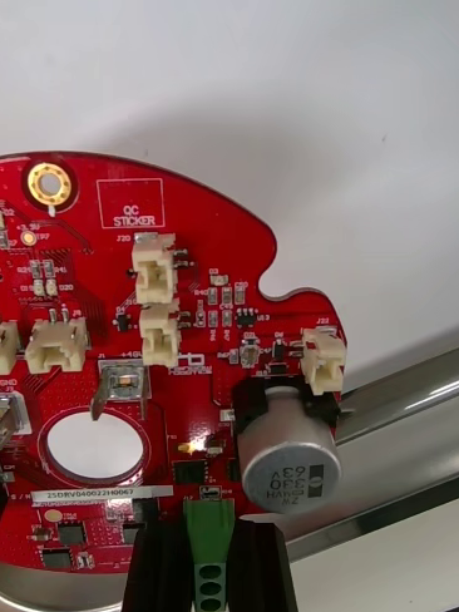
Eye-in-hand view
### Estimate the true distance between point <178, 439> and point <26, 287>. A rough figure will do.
About 47 mm.

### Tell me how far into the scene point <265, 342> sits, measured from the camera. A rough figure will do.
About 102 mm.

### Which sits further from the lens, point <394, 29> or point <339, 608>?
Point <339, 608>.

